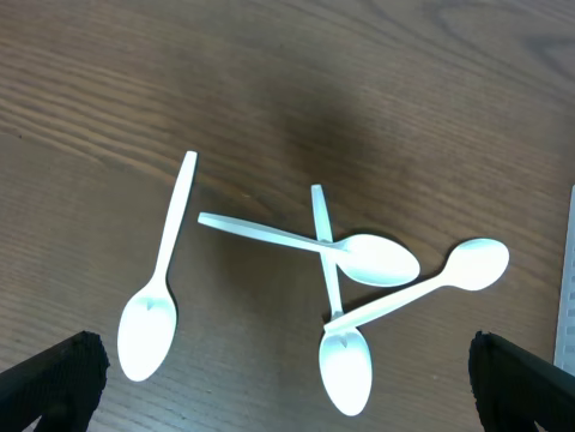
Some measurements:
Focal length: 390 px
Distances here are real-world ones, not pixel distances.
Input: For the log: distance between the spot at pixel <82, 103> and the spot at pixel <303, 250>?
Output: 21.4 cm.
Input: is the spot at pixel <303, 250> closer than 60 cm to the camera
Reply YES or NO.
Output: YES.
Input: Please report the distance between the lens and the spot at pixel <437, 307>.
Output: 29.9 cm.
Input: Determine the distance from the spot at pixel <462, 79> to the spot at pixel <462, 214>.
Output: 13.3 cm.
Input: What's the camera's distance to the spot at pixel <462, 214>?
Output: 32.4 cm.
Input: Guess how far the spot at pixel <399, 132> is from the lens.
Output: 33.9 cm.
